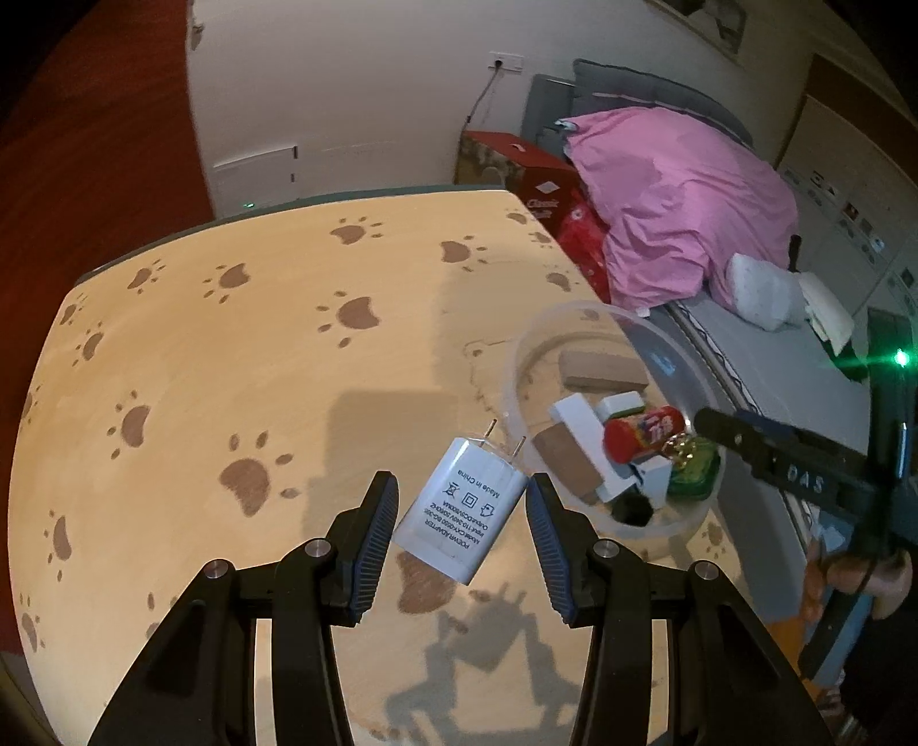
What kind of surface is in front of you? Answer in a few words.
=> A tan, paw-print-patterned tabletop
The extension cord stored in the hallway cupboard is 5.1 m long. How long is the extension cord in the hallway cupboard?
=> The extension cord in the hallway cupboard is 5.1 m long.
Looking at this photo, is the white power adapter located at (462,511) or the paw-print worktop located at (230,356) farther from where the picture was taken?
=> paw-print worktop
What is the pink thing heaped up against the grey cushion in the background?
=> It looks like a piece of pink fabric bedding, such as a quilt or pillow.
How much is the width of the white power adapter located at (462,511), in cm?
=> 2.8
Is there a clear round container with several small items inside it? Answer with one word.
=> Yes
